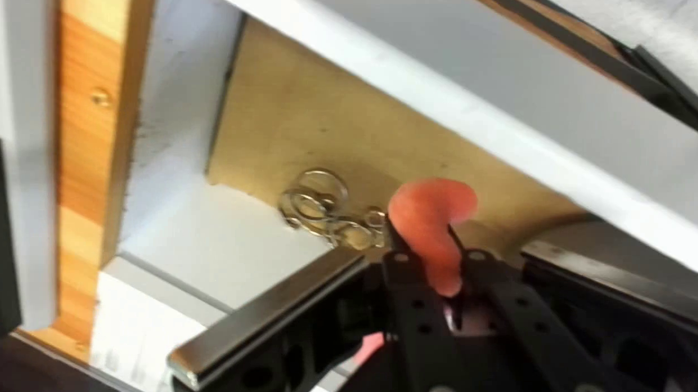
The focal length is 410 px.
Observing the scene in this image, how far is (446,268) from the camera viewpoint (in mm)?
132

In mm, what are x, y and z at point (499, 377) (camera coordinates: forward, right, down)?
(83, 30, 37)

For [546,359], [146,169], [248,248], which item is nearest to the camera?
[546,359]

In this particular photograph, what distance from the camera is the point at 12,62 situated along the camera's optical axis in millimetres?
131

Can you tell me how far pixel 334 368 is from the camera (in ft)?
0.374

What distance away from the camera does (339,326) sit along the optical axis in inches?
4.80

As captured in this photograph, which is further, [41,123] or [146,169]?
[146,169]

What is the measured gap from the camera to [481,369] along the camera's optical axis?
8.4cm

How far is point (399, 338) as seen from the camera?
0.085 m

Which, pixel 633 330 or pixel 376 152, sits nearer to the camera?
pixel 633 330

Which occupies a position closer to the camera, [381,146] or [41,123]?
[41,123]

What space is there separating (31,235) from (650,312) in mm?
231

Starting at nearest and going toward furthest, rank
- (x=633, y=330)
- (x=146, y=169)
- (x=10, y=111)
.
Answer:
1. (x=633, y=330)
2. (x=10, y=111)
3. (x=146, y=169)

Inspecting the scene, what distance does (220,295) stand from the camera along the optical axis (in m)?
0.210

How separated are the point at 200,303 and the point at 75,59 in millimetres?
120

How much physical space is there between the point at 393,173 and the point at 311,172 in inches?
1.92

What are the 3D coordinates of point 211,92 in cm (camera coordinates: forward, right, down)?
(22.1, -7.4, -5.5)

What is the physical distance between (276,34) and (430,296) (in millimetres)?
154

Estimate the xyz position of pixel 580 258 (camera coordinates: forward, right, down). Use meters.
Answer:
(0.130, 0.073, 0.020)

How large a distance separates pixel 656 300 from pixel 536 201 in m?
0.110

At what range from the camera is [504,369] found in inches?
3.34

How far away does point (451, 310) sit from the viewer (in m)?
0.132

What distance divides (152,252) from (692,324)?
215 mm
